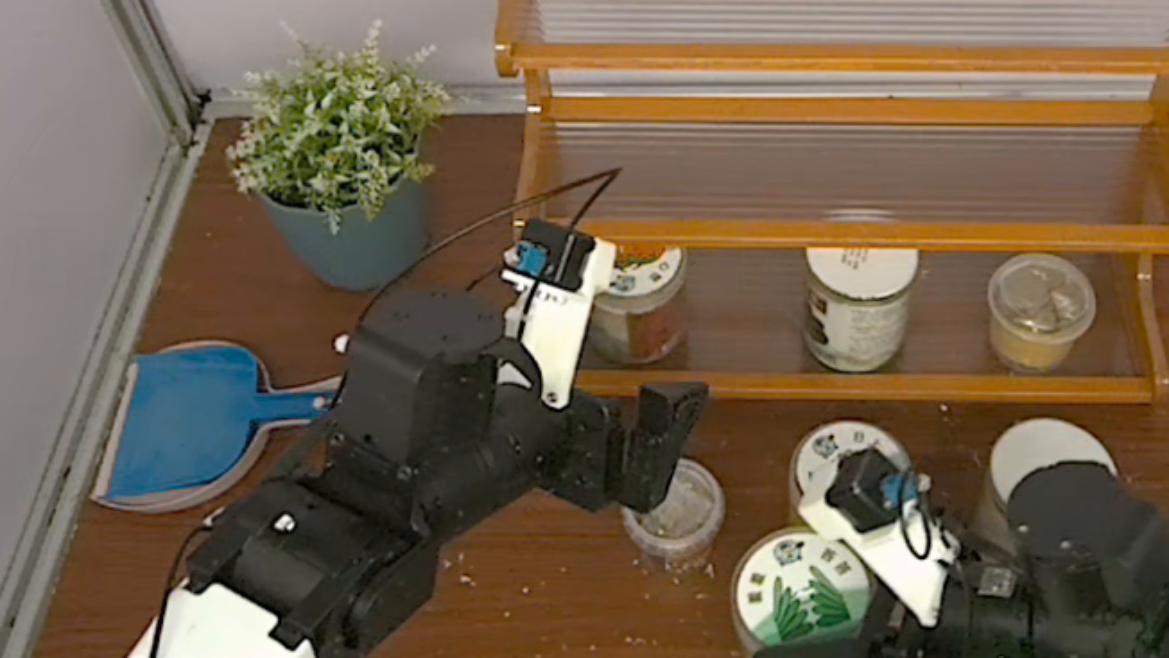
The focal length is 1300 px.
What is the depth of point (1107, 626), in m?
0.607
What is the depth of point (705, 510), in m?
0.899
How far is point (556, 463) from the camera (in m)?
0.674
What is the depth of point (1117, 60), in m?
0.848
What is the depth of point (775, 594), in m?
0.742
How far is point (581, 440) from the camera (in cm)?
67.7
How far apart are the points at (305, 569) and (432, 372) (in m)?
0.095
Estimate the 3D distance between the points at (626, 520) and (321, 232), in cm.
32.5
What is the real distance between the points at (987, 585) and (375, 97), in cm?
58.4
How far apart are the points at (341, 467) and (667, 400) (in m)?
0.173
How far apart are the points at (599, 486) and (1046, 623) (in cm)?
23.2
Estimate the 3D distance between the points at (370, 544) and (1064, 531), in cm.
30.8
